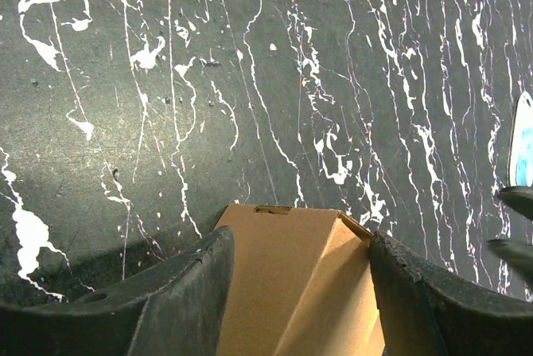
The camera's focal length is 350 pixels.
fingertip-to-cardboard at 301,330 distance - 3.9 centimetres
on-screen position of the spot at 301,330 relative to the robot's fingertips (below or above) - below
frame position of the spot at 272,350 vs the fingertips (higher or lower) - lower
